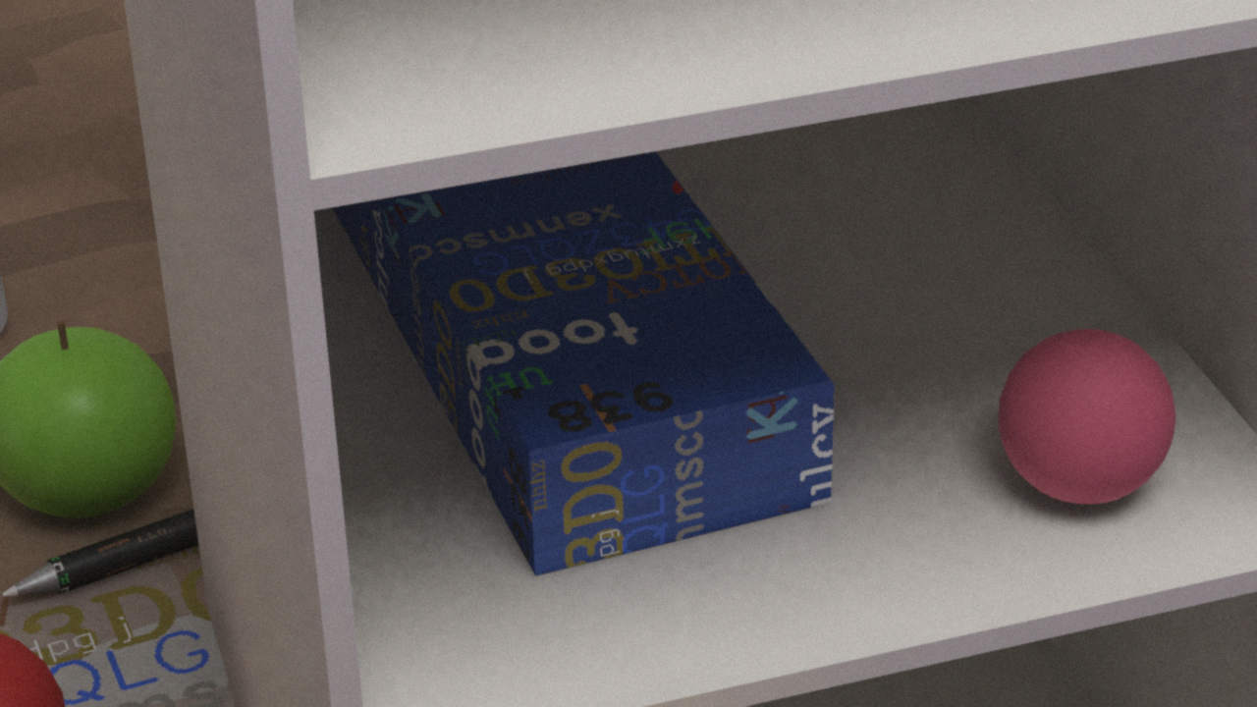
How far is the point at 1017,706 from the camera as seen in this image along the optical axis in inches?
33.17

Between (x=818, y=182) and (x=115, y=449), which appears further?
(x=115, y=449)

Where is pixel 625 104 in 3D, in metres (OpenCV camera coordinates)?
(-0.001, -0.049, 0.544)

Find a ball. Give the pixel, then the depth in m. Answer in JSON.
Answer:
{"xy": [1086, 416], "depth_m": 0.652}

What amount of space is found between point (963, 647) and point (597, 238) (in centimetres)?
15.1

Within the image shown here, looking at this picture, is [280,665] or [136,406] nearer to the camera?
[280,665]

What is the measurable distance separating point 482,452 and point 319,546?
0.120m

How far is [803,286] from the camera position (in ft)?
2.506

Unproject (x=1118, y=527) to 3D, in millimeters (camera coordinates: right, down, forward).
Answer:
(119, 42, 672)

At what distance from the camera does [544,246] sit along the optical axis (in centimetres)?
71.3

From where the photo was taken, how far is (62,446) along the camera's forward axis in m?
0.905

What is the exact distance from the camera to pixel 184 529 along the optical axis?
91.8 cm

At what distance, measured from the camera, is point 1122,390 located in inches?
25.74

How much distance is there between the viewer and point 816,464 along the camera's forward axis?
673 millimetres

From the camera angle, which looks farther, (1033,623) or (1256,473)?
(1256,473)

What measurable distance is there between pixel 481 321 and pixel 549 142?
0.157 meters

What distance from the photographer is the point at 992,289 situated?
0.761m

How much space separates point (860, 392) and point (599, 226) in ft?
0.266
